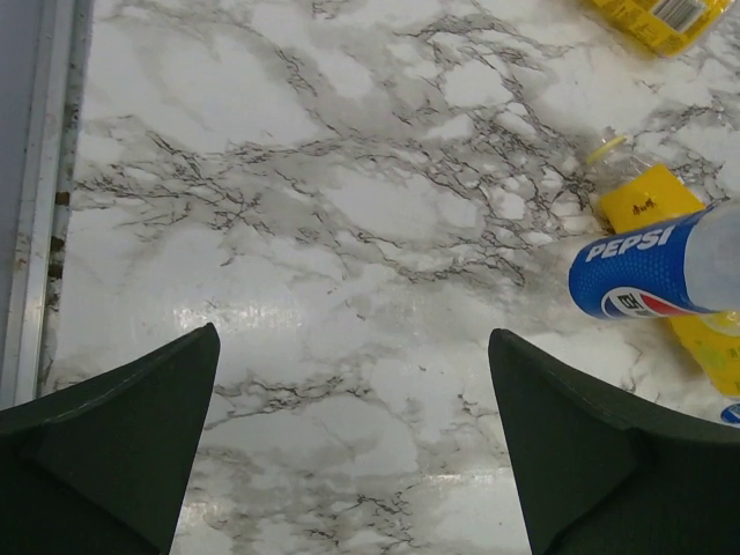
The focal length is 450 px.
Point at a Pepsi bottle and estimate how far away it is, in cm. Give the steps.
Location: (648, 274)
Opposite edges: (628, 233), (645, 317)
Apparent span = √((645 - 628)² + (317 - 233)²) = 86 px
Actual span ≈ 4.9 cm
Distance = focal length × actual span / apparent span = 450 × 4.9 / 86 = 25.6 cm
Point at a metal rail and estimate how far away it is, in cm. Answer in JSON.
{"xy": [46, 197], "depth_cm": 27.0}
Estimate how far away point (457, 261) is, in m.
0.323
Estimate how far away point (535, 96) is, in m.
0.363
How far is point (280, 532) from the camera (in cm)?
26.8
